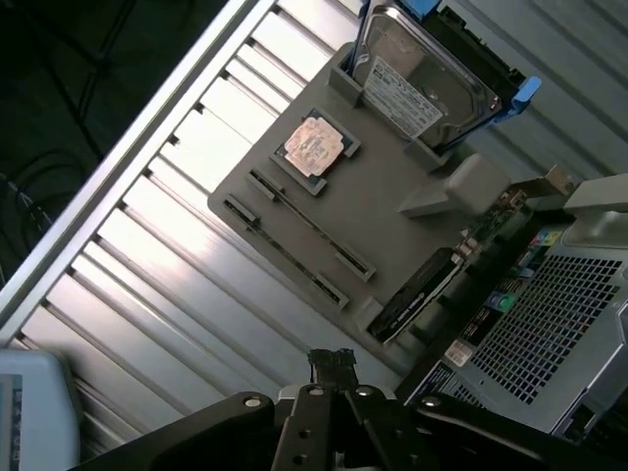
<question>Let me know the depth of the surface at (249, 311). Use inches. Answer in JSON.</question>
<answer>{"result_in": 14.6}</answer>
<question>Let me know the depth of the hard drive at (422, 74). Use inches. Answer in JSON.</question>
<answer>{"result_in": 9.6}</answer>
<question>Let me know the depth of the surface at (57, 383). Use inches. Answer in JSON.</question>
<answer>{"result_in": 13.3}</answer>
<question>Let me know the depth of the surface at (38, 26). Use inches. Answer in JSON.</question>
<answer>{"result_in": 45.0}</answer>
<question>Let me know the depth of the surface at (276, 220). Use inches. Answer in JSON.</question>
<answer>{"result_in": 14.2}</answer>
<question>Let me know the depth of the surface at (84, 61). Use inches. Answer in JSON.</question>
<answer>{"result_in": 44.8}</answer>
